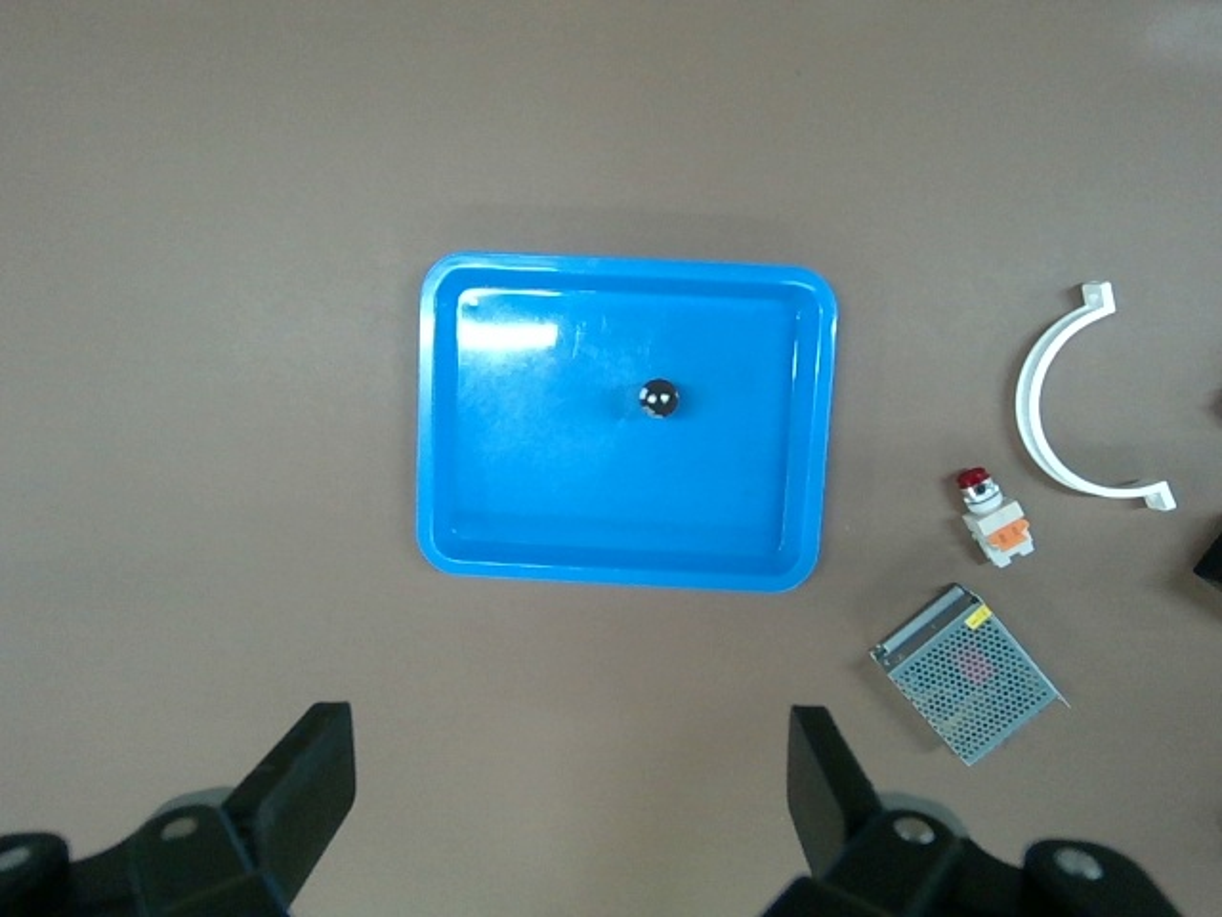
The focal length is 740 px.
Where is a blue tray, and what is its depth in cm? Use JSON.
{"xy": [554, 478], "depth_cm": 63.8}
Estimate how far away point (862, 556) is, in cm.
64.3
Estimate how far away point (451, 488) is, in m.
0.638
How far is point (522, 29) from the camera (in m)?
0.596
